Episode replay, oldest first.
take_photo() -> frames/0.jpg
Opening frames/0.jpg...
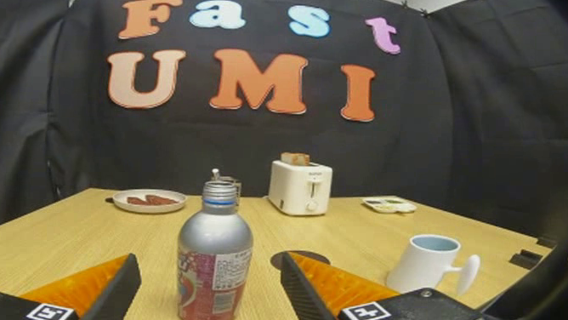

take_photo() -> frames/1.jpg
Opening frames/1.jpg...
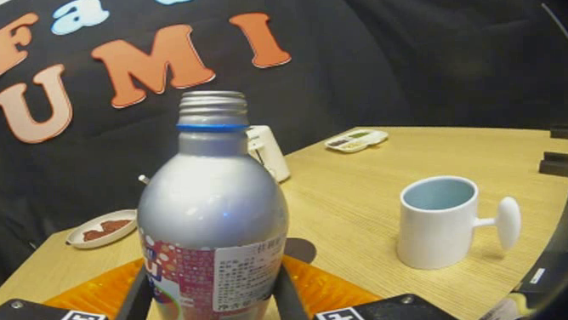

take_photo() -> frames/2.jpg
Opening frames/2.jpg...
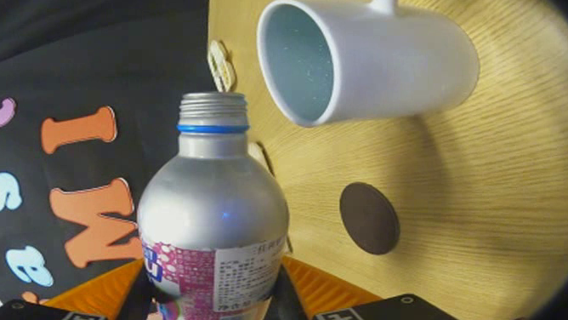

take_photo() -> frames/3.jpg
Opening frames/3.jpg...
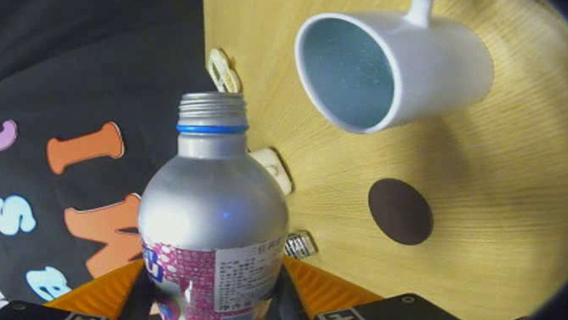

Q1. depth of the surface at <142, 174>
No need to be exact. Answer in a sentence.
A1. That's 632 mm.

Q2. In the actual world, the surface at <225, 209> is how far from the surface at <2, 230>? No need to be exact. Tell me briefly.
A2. Approximately 903 mm.

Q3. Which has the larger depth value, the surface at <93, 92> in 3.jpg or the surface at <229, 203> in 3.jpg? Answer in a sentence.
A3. The surface at <93, 92> in 3.jpg, it's more distant.

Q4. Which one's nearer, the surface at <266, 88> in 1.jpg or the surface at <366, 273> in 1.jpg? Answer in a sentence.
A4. It's the surface at <366, 273> in 1.jpg.

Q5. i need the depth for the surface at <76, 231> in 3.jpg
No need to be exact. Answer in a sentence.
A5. It's 566 mm away.

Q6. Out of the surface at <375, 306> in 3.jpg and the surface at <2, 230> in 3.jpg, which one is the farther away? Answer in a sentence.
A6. That's the surface at <2, 230> in 3.jpg.

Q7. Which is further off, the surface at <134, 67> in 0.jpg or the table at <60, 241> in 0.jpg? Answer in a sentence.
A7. It would be the surface at <134, 67> in 0.jpg.

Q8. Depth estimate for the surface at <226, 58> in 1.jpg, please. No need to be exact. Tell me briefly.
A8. 741 mm from the camera.

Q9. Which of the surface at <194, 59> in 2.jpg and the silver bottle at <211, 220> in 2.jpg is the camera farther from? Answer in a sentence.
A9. My answer is the surface at <194, 59> in 2.jpg.

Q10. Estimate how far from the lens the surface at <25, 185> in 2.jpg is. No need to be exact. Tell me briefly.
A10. Depth: 515 mm.

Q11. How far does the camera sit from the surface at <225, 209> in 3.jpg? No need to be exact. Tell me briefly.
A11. Estimated at 90 mm.

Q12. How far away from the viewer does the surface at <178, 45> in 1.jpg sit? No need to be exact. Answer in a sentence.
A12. Its depth is about 684 mm.

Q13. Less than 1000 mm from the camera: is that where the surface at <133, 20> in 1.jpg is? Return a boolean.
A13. true

